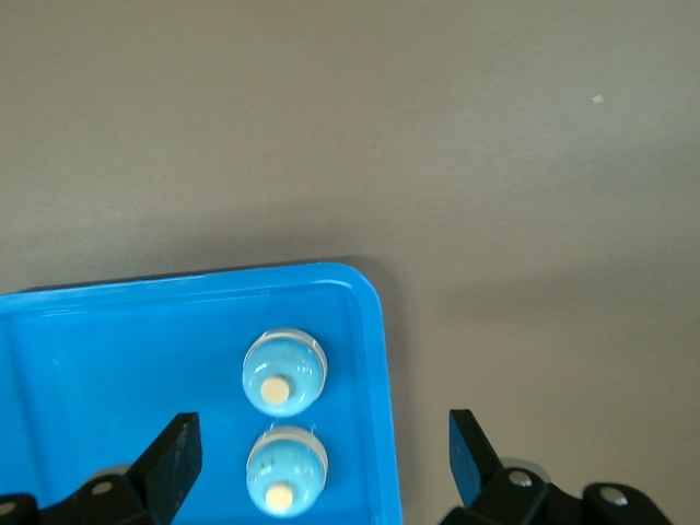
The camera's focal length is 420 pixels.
the blue tray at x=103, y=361 horizontal side vs hand: left
approach-axis distance from the gripper tips to the blue tray: 17.6 centimeters
